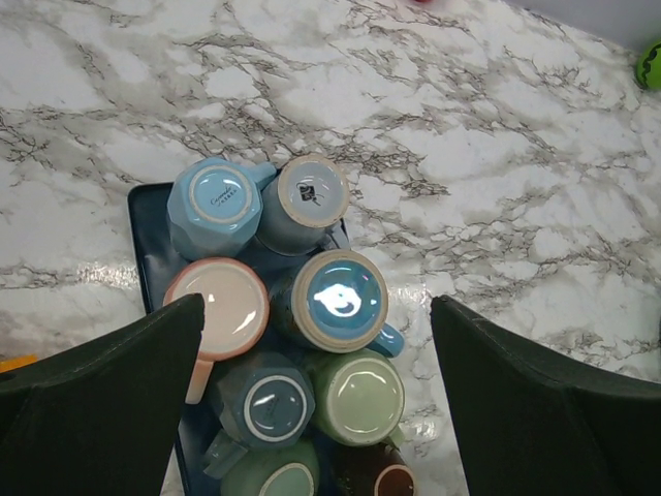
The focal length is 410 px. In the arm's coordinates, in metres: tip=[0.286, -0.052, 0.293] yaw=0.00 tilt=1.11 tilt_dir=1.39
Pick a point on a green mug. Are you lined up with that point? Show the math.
Green mug: at (287, 470)
Spot straight below the gripper: (245, 322)
Offset right in the image ≈ 0.045 m
Offset up in the image ≈ -0.123 m
Image right, in the arm's axes = (cos(yaw), sin(yaw)) = (cos(0.00), sin(0.00)) = (1.000, 0.000)
Image up, in the arm's axes = (-sin(yaw), cos(yaw)) = (0.000, 1.000)
Move = offset right × image right + offset up × image up = 0.045 × (1.000, 0.000) + (-0.123) × (0.000, 1.000) = (0.045, -0.123) m
Target = tip + move = (0.286, -0.052) + (0.045, -0.123) = (0.331, -0.175) m
Distance to move = √(0.045² + (-0.123)²) = 0.131 m
Lined up (within 0.02 m)? 0.131 ≥ 0.02, so no
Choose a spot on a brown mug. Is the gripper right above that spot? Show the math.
Brown mug: at (370, 470)
Spot straight below the gripper: (245, 322)
Offset right in the image ≈ 0.116 m
Offset up in the image ≈ -0.126 m
Image right, in the arm's axes = (cos(yaw), sin(yaw)) = (cos(0.00), sin(0.00)) = (1.000, 0.000)
Image up, in the arm's axes = (-sin(yaw), cos(yaw)) = (0.000, 1.000)
Move = offset right × image right + offset up × image up = 0.116 × (1.000, 0.000) + (-0.126) × (0.000, 1.000) = (0.116, -0.126) m
Target = tip + move = (0.286, -0.052) + (0.116, -0.126) = (0.402, -0.178) m
Distance to move = √(0.116² + (-0.126)²) = 0.171 m
Lined up (within 0.02 m)? 0.171 ≥ 0.02, so no
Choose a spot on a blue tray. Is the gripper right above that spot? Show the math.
Blue tray: at (159, 262)
Spot straight below the gripper: (245, 322)
Offset right in the image ≈ -0.073 m
Offset up in the image ≈ 0.059 m
Image right, in the arm's axes = (cos(yaw), sin(yaw)) = (cos(0.00), sin(0.00)) = (1.000, 0.000)
Image up, in the arm's axes = (-sin(yaw), cos(yaw)) = (0.000, 1.000)
Move = offset right × image right + offset up × image up = -0.073 × (1.000, 0.000) + 0.059 × (0.000, 1.000) = (-0.073, 0.059) m
Target = tip + move = (0.286, -0.052) + (-0.073, 0.059) = (0.213, 0.007) m
Distance to move = √((-0.073)² + 0.059²) = 0.094 m
Lined up (within 0.02 m)? 0.094 ≥ 0.02, so no
